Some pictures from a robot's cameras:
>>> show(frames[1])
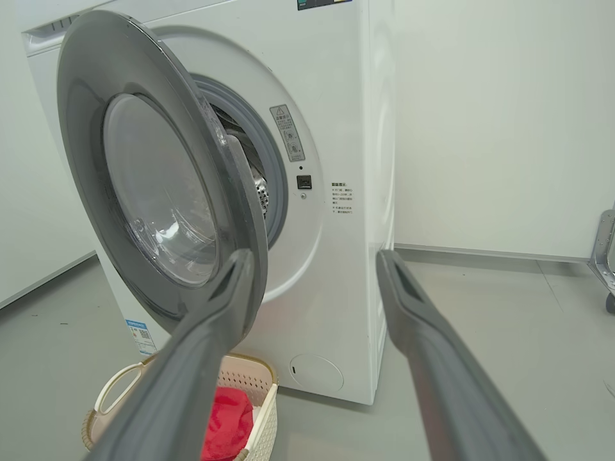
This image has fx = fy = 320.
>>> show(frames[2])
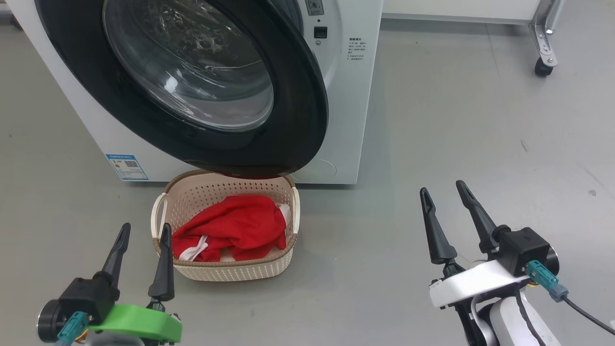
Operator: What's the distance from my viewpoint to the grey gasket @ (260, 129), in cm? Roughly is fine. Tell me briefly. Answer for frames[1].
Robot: 44 centimetres.
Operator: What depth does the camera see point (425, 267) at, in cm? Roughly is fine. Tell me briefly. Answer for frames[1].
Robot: About 110 centimetres from the camera.
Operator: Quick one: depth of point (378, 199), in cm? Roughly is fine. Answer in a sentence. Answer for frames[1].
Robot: The depth is 49 centimetres.
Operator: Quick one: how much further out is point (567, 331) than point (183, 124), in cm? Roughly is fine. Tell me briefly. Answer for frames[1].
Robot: Just about 44 centimetres.
